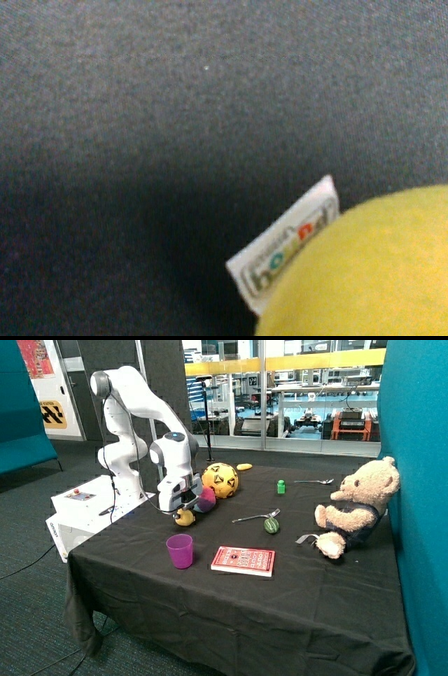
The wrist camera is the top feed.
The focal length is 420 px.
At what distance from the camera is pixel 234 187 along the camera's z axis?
3.76 inches

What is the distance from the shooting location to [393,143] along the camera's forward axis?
9.5 centimetres

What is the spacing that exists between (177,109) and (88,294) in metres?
0.05

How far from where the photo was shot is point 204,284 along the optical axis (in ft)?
0.31

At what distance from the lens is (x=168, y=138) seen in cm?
9.6

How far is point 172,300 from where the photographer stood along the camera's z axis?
0.10 meters

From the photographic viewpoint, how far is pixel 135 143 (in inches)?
3.78

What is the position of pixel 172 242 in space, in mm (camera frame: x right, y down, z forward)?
(-12, 17, 96)

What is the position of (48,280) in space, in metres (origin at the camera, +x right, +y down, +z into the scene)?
(-0.039, 0.025, 0.096)

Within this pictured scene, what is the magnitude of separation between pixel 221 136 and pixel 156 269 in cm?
3.3

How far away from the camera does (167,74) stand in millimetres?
96

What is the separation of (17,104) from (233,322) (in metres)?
0.07

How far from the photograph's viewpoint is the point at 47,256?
0.10 m

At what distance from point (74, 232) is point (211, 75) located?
0.05m

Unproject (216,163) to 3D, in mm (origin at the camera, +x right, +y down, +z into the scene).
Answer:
(-2, -1, 96)

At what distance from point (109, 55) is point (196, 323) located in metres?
0.06

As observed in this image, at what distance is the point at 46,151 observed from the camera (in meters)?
0.10
